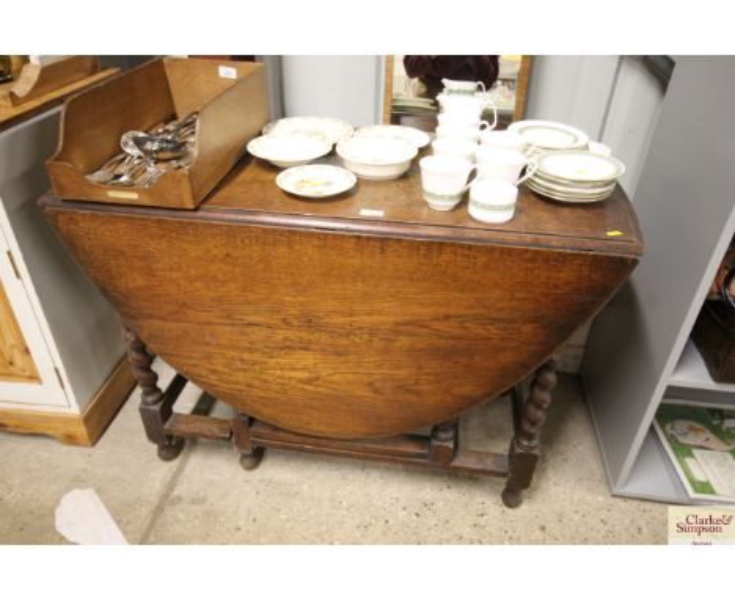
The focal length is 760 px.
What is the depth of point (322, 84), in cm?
182.4
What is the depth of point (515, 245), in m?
1.318
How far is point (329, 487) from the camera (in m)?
1.806
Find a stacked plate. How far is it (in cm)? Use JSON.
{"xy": [575, 176], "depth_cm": 141.1}
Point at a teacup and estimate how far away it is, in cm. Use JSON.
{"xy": [503, 165], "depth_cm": 140.3}
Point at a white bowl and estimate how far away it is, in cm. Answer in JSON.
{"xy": [289, 148], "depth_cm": 156.7}
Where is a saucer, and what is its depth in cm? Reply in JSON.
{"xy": [316, 181], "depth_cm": 146.8}
